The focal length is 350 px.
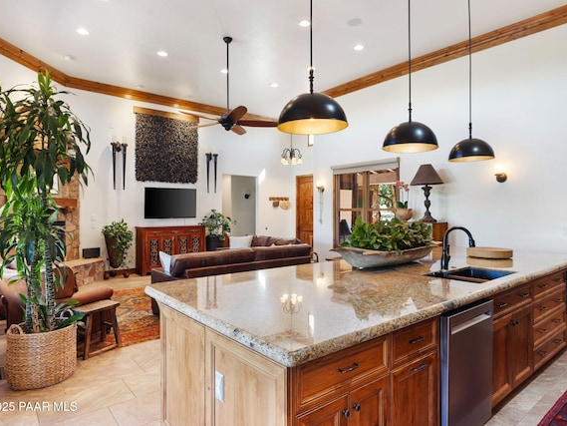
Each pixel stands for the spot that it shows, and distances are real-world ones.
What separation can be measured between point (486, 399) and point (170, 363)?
6.08 ft

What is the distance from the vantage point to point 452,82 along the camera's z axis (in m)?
5.47

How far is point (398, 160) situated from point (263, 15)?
133 inches

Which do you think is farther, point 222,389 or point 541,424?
point 541,424

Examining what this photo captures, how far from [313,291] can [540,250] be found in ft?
13.7

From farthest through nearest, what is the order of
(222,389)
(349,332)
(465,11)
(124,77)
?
(124,77) → (465,11) → (222,389) → (349,332)

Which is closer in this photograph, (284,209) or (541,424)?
(541,424)

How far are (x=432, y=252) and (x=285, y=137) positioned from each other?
6998 millimetres

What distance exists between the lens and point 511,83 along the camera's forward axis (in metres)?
4.77

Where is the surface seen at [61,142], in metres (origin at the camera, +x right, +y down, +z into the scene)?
(-1.71, -0.54, 2.73)

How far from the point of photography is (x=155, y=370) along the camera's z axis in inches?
119

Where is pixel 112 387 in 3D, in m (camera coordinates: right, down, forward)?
(-1.32, 1.35, 2.73)

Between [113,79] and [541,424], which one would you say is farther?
[113,79]

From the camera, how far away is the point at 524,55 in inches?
183

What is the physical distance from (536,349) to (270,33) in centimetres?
481

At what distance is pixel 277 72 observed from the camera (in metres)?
6.38

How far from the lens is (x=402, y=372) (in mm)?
1554

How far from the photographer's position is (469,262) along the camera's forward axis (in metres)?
2.86

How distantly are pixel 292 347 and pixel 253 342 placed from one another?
17 centimetres

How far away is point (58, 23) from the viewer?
4.76m

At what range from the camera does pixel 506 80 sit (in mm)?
4826

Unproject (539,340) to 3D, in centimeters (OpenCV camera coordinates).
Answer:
(200, 100, 262)

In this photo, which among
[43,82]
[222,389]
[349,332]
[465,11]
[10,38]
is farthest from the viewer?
[10,38]
